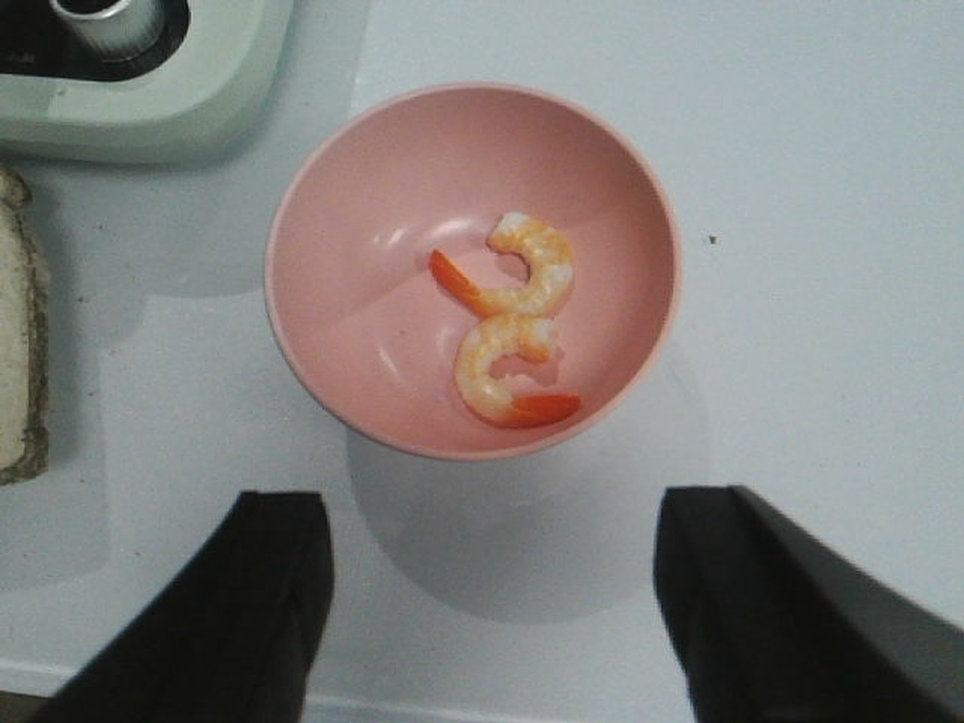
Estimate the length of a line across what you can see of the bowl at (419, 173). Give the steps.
Real size ≈ 13.2 cm
Edges: (265, 271), (680, 271)
Size in pixels = 680 − 265 = 415 px
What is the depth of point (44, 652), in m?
0.260
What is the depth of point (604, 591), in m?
0.261
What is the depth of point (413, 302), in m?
0.289
